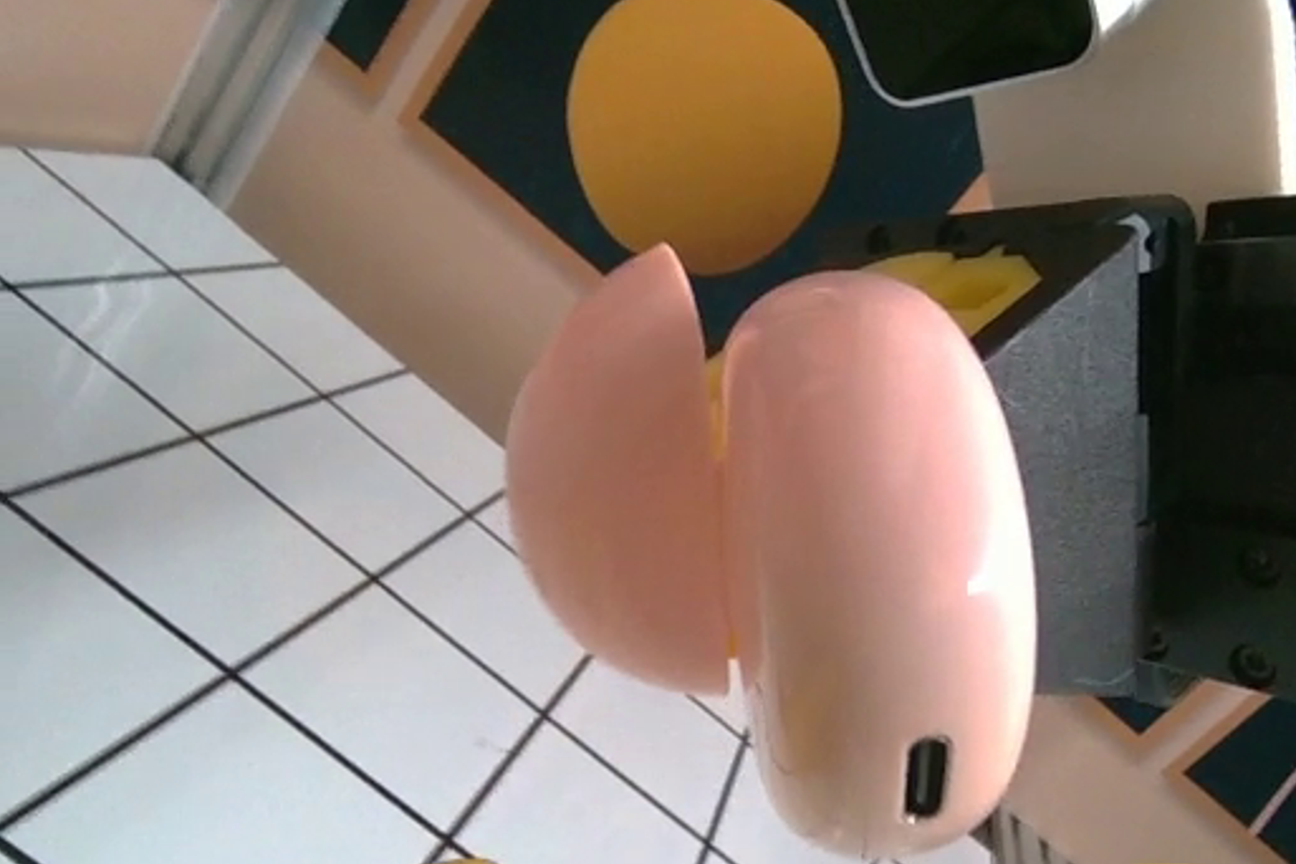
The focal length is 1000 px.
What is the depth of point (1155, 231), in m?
0.128
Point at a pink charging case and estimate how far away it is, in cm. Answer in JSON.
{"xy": [837, 546], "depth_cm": 7.7}
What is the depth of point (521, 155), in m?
0.656
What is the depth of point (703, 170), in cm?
64.5
